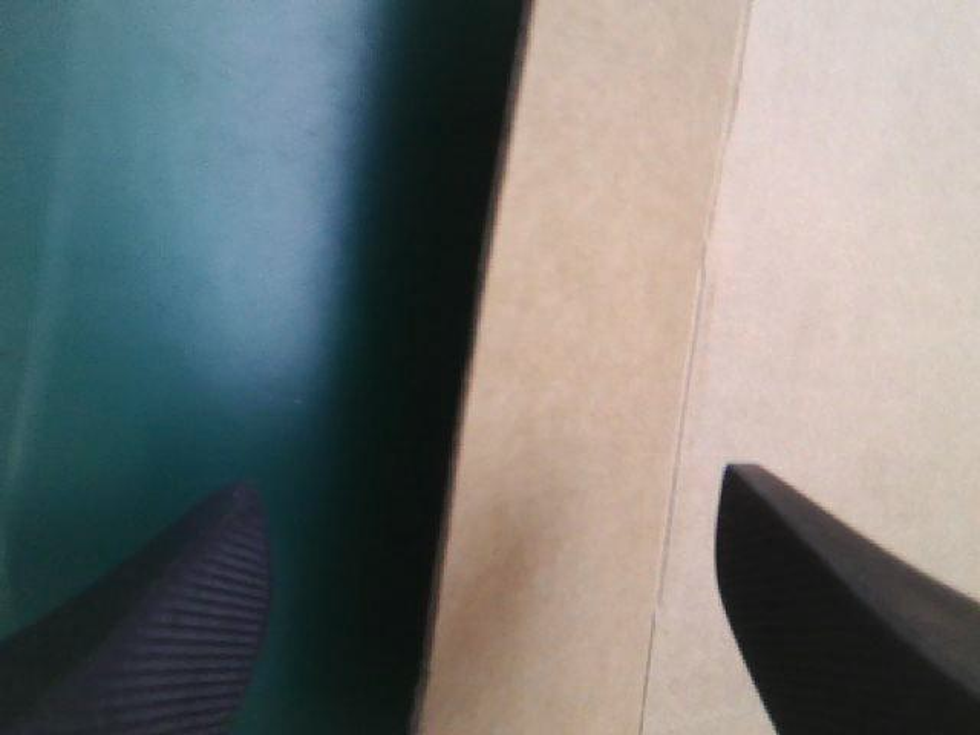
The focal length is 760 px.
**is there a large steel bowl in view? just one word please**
no

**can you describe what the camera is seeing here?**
it's a close-up view with two dark, ridged gripper fingers poking in from the bottom corners. between and behind them is a tan, cardboard-like strip running up the middle, with a smooth teal surface on the left and a paler pinkish-beige surface on the right.

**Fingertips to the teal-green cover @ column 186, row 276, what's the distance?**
7.9 cm

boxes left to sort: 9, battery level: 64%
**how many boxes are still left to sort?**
9 boxes

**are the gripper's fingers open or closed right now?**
they're open, with a wide gap between them.

